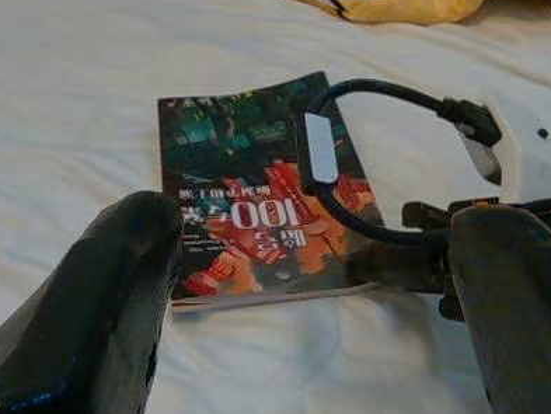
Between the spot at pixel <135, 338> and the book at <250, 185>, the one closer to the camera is the spot at pixel <135, 338>.
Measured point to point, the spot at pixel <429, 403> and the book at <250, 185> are 17.8 centimetres apart.
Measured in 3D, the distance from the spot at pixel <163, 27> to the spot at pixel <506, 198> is 47.6 centimetres.
